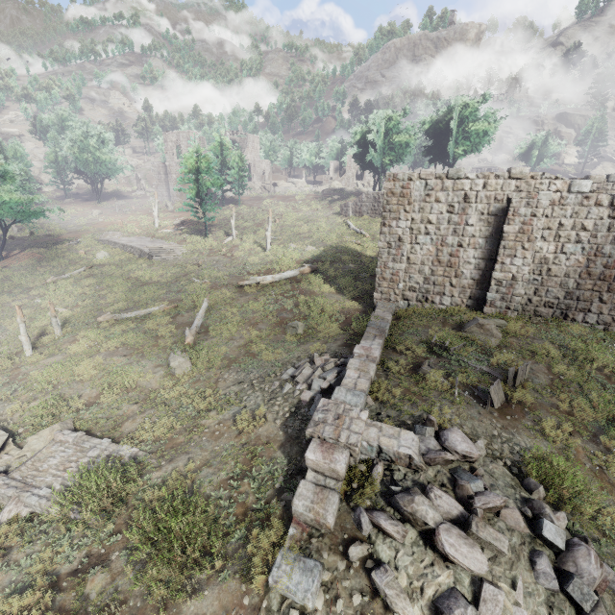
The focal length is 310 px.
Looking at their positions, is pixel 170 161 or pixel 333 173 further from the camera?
pixel 333 173

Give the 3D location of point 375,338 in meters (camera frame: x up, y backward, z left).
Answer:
(-1.20, -11.78, -2.60)

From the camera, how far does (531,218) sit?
40.3 feet

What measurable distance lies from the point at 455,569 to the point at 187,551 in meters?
4.79

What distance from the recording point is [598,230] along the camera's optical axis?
39.4ft

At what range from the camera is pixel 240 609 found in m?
5.25

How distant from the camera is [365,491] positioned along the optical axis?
6.55 m

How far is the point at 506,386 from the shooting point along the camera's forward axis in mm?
9586

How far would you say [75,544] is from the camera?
21.1 feet

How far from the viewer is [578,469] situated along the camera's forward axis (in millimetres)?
7570

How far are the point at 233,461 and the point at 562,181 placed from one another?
598 inches

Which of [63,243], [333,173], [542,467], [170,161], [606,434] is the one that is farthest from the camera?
[333,173]

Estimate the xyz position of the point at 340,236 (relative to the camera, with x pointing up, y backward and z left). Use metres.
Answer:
(6.94, -30.23, -3.26)

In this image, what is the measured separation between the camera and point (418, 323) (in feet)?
45.4

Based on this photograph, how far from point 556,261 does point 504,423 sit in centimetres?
830

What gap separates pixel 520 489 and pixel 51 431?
12968mm

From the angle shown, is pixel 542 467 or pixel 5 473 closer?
pixel 542 467

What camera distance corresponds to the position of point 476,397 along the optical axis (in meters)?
9.37

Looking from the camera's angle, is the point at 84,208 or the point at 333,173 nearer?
the point at 84,208

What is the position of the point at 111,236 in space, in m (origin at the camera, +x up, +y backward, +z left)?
(8.75, -38.09, 24.23)

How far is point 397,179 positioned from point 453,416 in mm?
9990

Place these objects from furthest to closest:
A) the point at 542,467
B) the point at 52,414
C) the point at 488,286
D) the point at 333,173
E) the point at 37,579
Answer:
the point at 333,173, the point at 488,286, the point at 52,414, the point at 542,467, the point at 37,579

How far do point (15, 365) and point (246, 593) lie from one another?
1447cm
